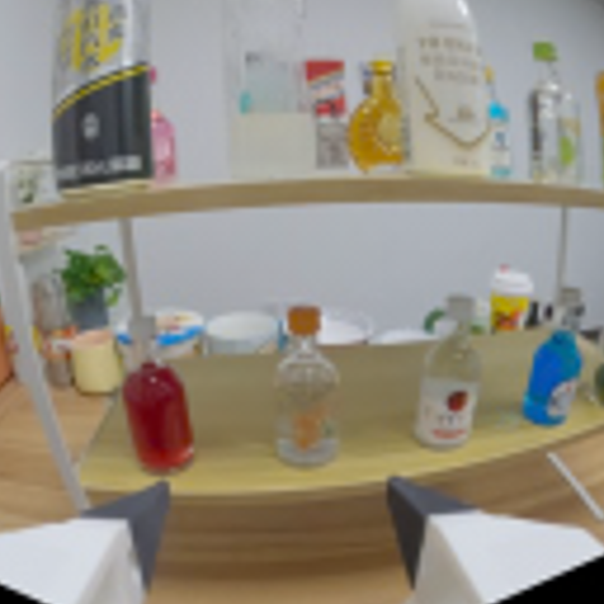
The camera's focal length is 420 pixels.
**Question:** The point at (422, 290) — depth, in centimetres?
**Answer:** The point at (422, 290) sits about 221.1 centimetres away.

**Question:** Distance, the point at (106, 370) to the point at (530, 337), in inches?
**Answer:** Approximately 24.1 inches.

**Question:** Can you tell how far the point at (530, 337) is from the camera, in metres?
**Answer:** Somewhere near 0.412 metres.

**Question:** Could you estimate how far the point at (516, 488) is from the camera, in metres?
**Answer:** That's 0.394 metres.

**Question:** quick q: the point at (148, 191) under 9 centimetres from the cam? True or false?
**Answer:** False.

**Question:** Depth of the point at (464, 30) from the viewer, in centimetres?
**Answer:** It's roughly 17.4 centimetres from the lens.

